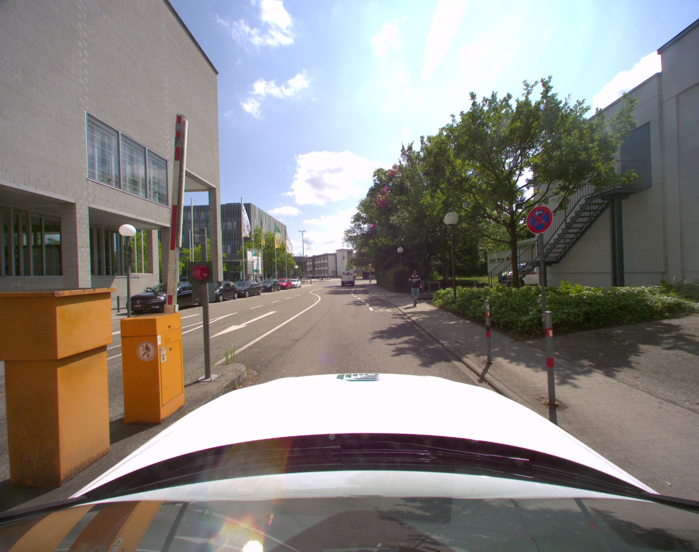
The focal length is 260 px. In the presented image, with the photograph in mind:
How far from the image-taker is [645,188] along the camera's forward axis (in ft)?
30.9

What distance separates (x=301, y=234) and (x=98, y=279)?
200 ft

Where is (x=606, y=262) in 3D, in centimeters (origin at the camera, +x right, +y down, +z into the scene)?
(1061, -48, 1102)

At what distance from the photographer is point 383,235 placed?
93.3 feet

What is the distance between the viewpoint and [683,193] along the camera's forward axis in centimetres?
849

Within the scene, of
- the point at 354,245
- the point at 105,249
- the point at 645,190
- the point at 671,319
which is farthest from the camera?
the point at 354,245

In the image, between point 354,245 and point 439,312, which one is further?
point 354,245

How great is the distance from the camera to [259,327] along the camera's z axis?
8064 mm

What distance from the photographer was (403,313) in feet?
34.6

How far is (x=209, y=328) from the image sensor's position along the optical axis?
3635 mm

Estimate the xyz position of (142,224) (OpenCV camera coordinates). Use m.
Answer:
(-12.24, -2.84, 15.13)

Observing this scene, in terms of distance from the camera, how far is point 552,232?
1399 centimetres

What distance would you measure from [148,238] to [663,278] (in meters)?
30.7

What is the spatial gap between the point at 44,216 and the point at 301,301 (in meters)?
12.8

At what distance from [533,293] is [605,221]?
780cm

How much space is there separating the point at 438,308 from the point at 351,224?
36.3 m

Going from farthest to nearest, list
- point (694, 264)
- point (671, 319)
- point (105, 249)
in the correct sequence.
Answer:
point (105, 249) > point (694, 264) > point (671, 319)

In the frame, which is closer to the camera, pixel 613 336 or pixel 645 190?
pixel 613 336

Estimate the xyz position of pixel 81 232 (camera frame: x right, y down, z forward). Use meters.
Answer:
(-11.57, -1.75, 11.10)

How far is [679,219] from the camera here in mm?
8580

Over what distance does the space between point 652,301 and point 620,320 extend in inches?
35.4

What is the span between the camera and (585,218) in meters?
11.9

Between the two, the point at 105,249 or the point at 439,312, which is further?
the point at 105,249
